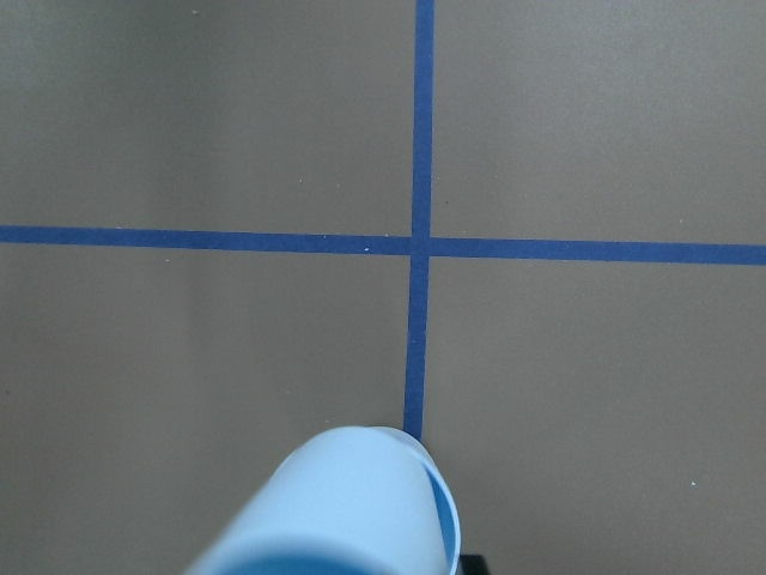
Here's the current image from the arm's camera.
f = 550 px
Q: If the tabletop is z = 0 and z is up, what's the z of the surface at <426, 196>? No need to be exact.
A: Relative to the tabletop, the height of the surface at <426, 196> is 0 centimetres.
